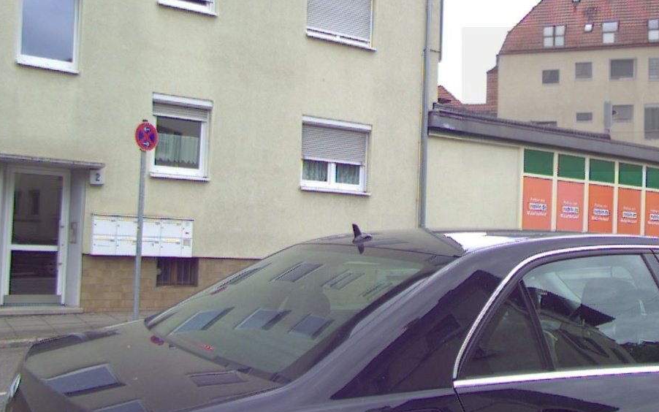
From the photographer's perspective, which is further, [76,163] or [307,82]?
[307,82]

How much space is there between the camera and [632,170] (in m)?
19.3

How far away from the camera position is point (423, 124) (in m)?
15.8

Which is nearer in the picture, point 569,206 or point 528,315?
point 528,315

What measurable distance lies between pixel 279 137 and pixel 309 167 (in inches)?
39.6

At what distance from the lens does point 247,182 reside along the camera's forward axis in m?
13.6

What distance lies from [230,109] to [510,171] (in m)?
7.24

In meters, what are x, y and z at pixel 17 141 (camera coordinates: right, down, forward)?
(-4.91, -0.98, 11.60)

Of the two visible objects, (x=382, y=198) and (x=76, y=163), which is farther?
(x=382, y=198)

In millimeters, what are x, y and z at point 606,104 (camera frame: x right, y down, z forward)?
(19366, -6874, 49707)

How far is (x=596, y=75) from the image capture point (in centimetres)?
5004

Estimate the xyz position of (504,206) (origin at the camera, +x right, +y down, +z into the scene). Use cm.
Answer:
(418, 0, 1701)

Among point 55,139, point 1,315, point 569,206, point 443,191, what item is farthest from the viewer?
point 569,206

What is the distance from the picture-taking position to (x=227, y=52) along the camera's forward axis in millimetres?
13423

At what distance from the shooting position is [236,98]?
1346 cm

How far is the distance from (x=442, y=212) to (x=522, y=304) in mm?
12672

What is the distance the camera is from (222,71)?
13351 mm

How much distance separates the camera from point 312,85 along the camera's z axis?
1432 centimetres

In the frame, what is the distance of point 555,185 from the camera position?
1781 centimetres

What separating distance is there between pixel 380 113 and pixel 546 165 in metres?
5.05

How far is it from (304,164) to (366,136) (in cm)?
148

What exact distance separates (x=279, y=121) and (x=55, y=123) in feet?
13.3

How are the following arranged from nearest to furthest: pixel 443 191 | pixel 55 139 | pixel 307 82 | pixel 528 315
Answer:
pixel 528 315
pixel 55 139
pixel 307 82
pixel 443 191
